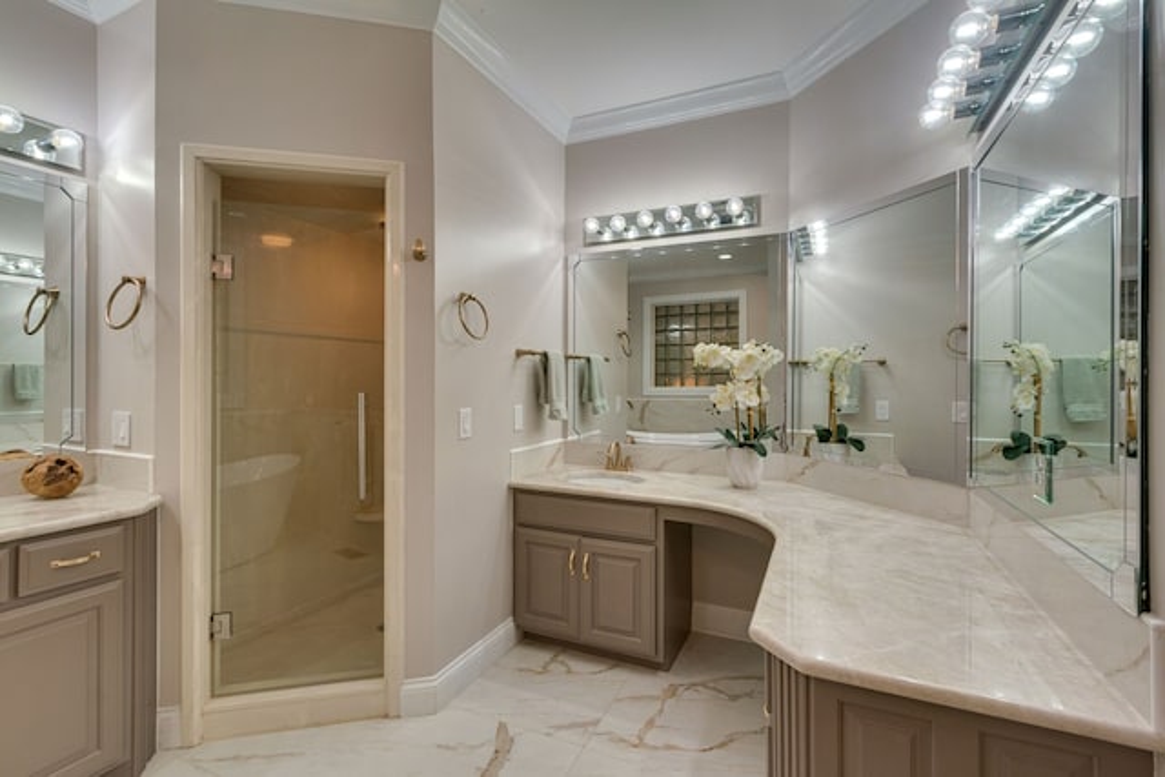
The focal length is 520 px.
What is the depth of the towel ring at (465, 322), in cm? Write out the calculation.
Opposite edges: (461, 291), (482, 340)
True size: about 22.7 cm
Size in the image = sqrt((482 - 461)^2 + (340 - 291)^2) = 53 px
Distance = focal length * true size / size in the image = 520 * 22.7 / 53 = 222.7 cm
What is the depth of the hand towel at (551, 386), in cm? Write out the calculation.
Opposite edges: (549, 351), (553, 420)
True size: about 36.7 cm
Size in the image = sqrt((553 - 549)^2 + (420 - 351)^2) = 69 px
Distance = focal length * true size / size in the image = 520 * 36.7 / 69 = 276.6 cm
